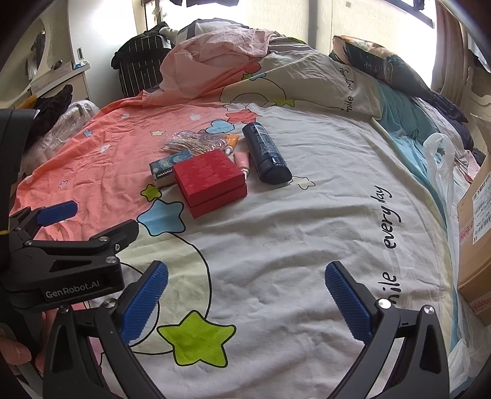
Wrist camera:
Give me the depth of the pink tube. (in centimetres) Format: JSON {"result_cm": 26.7}
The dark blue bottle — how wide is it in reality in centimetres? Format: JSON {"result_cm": 3.7}
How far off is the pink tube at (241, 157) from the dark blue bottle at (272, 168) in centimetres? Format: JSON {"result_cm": 6.5}
